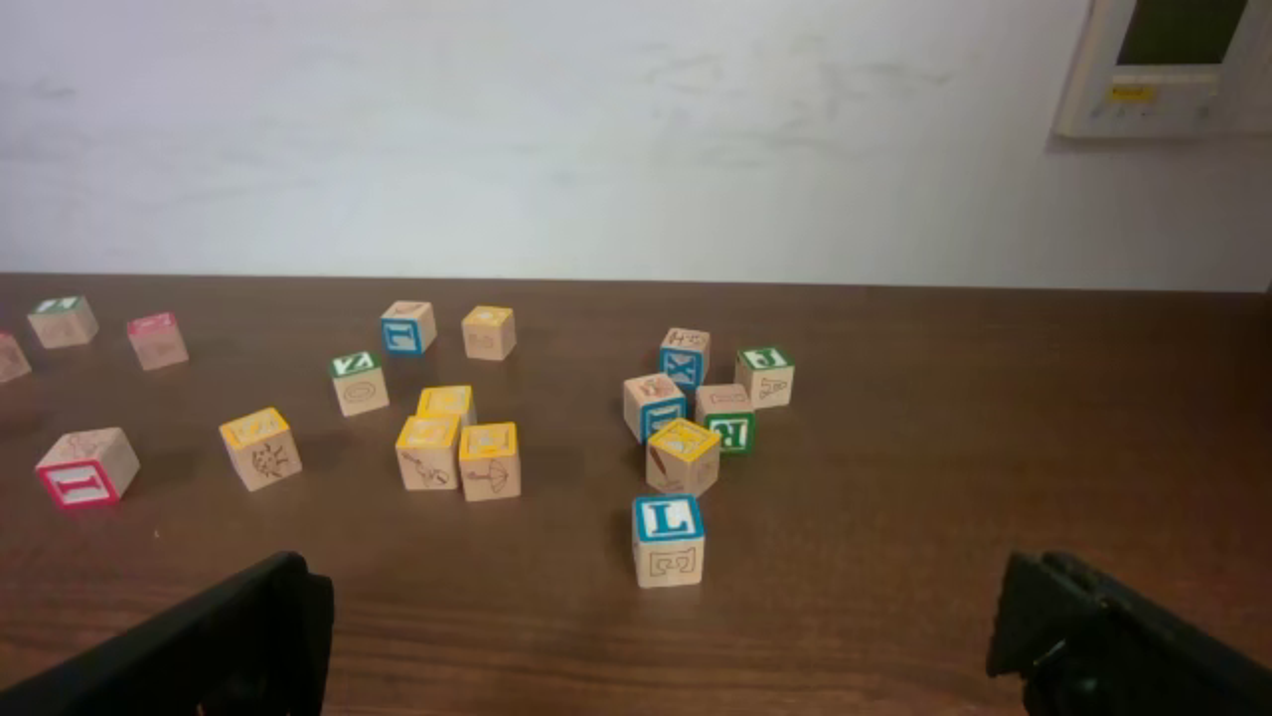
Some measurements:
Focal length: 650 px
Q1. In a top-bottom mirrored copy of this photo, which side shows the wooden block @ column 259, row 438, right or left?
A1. left

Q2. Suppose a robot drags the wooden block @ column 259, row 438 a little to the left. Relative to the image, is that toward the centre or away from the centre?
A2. away from the centre

